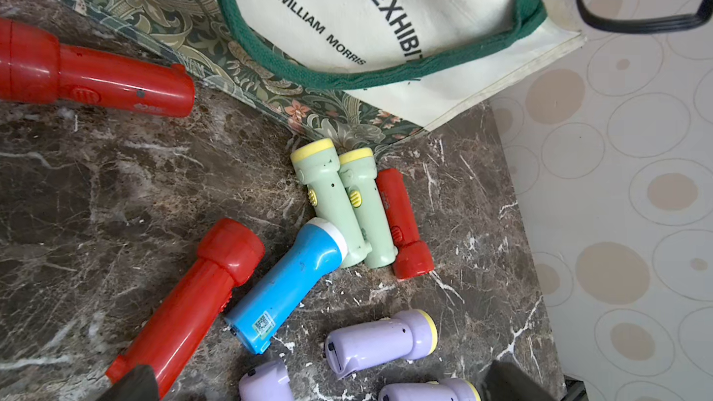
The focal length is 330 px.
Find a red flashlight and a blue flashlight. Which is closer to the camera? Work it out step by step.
Red flashlight: at (231, 251), depth ≈ 24.1 cm
Blue flashlight: at (316, 253), depth ≈ 28.8 cm
Comparison: 24.1 < 28.8
Closer: red flashlight
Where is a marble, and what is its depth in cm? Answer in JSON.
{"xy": [34, 218], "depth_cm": 21.3}
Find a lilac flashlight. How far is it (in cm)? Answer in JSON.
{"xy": [362, 346], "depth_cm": 29.9}
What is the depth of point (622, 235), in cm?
59.7
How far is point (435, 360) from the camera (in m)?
0.403
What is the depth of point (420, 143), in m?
0.507
